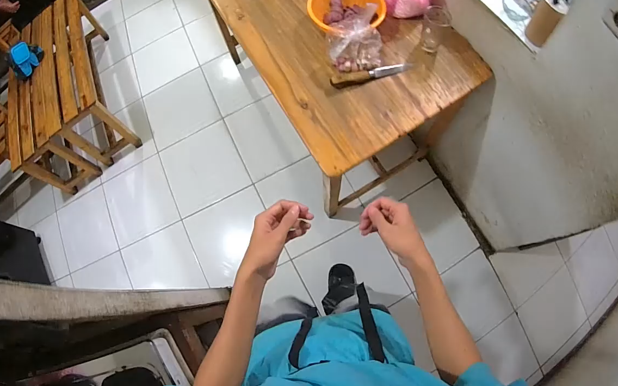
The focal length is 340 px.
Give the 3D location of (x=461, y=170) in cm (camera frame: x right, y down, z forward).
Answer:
(64.7, -8.0, 131.2)

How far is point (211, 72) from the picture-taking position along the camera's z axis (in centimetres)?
169.0

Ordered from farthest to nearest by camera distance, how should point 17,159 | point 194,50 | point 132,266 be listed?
point 194,50 > point 132,266 > point 17,159

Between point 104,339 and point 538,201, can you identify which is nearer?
point 104,339

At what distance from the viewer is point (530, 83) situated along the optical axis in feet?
2.370

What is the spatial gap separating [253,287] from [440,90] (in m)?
0.678

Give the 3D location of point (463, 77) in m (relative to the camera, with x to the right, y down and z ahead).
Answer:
(0.426, -0.302, 0.801)

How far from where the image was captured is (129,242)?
1.445 meters

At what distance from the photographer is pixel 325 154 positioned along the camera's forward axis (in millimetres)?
787

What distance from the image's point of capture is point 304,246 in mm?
1473

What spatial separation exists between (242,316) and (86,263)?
139.6cm

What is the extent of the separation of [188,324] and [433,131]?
3.788 feet

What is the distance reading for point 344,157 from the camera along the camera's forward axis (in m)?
0.777

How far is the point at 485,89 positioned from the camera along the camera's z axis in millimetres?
903

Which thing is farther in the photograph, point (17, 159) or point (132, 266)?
point (132, 266)

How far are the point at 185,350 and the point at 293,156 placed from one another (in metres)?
0.964

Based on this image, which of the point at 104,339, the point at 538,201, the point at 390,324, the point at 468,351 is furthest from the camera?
the point at 538,201

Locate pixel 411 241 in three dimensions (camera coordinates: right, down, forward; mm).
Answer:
(154, 76, 486)

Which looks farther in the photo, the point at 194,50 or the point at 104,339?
the point at 194,50

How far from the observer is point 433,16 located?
0.733 meters

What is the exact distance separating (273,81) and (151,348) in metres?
0.777

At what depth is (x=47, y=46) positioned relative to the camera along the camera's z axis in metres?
1.212

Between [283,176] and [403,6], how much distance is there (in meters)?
0.898
